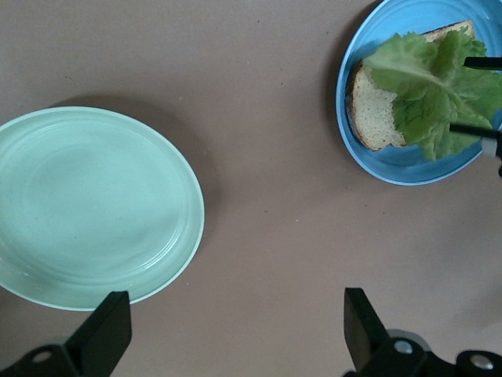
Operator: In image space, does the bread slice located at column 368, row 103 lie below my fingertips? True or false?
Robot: False.
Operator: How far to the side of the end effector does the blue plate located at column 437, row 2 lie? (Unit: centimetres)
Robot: Right by 17.1 centimetres.
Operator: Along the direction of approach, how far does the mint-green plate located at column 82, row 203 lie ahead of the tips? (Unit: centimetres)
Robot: Roughly 16.5 centimetres.
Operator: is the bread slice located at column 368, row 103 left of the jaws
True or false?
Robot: False.
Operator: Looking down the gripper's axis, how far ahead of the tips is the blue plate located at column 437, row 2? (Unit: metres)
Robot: Roughly 0.184 metres.
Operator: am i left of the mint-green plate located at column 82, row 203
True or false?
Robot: False.
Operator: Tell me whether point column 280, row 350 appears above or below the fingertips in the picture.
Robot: Below.
